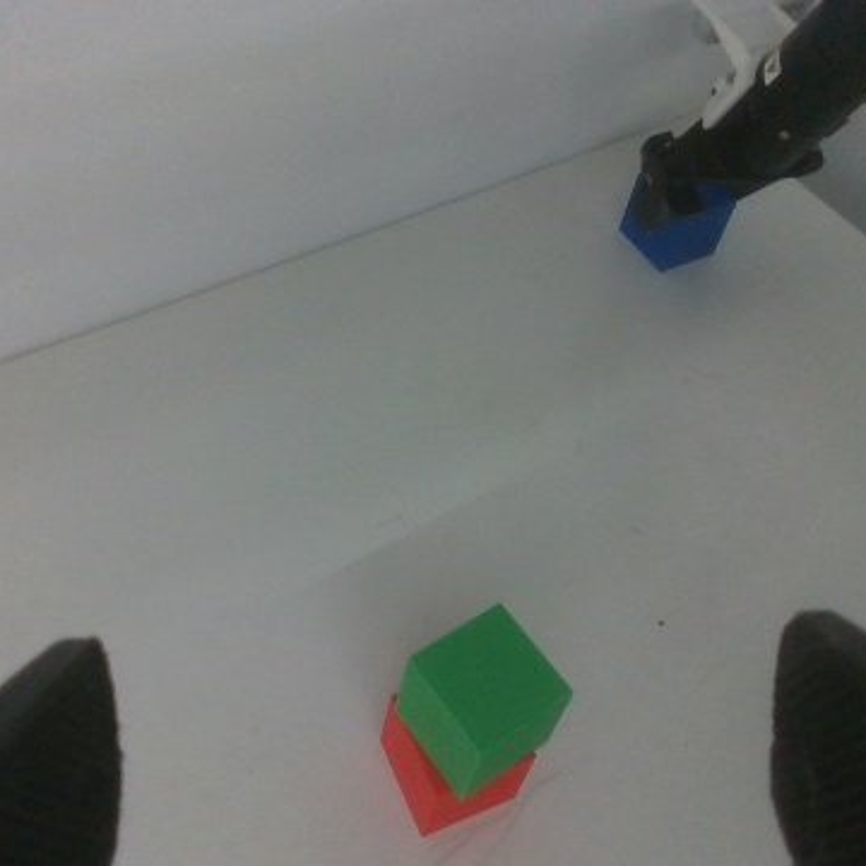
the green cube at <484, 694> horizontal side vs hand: right
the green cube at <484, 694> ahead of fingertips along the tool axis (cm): 26.6
